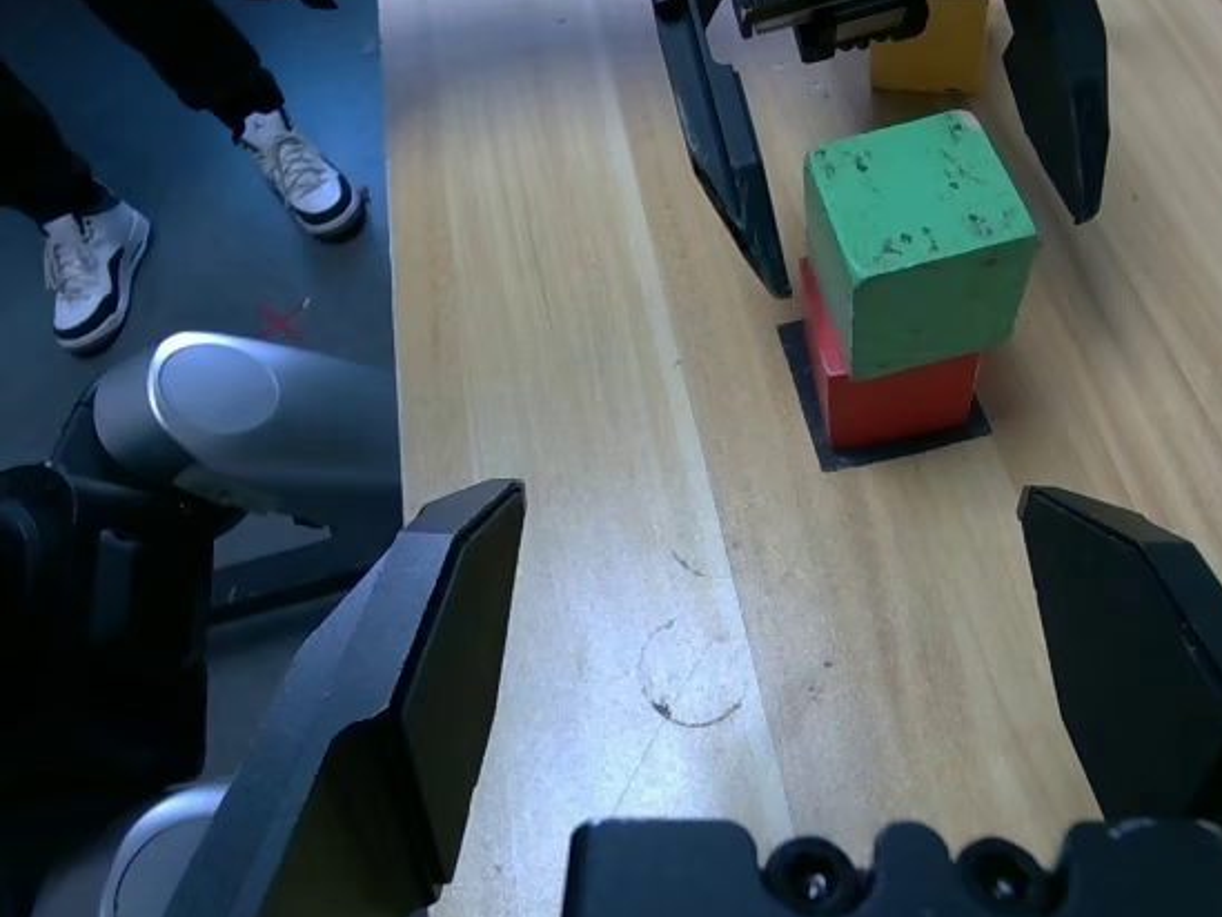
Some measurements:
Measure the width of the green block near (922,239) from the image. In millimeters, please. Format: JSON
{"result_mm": 49}
